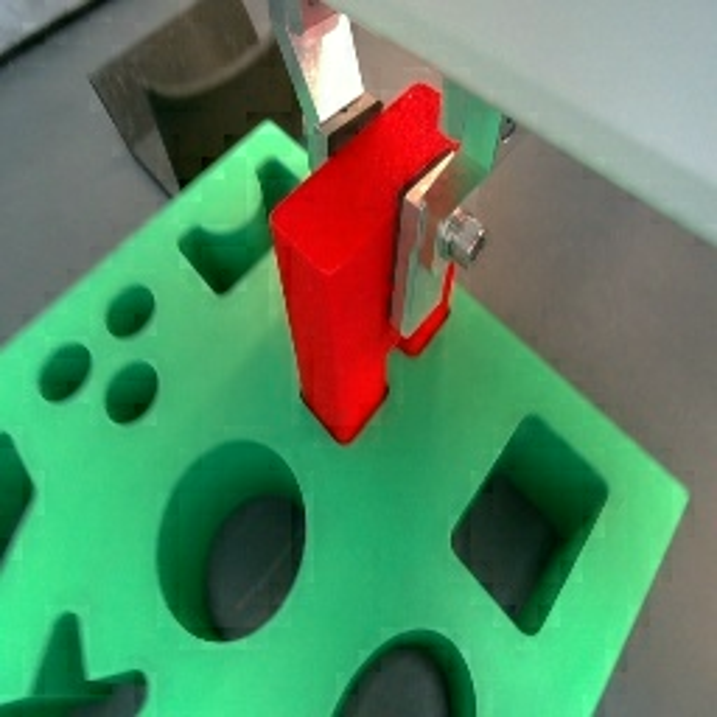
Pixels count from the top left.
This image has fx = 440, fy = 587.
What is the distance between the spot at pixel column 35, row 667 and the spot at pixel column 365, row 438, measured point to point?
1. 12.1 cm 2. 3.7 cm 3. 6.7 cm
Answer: 1. 12.1 cm
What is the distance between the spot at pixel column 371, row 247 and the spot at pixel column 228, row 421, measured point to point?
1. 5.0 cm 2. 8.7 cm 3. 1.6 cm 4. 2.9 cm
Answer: 2. 8.7 cm
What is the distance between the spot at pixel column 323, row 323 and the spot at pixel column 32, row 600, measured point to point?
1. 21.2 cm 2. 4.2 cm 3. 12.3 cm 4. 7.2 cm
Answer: 3. 12.3 cm
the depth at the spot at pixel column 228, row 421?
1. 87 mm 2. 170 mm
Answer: 2. 170 mm
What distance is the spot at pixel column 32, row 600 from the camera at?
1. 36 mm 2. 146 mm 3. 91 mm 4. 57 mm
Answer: 2. 146 mm
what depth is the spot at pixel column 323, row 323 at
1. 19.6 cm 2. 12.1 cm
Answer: 2. 12.1 cm
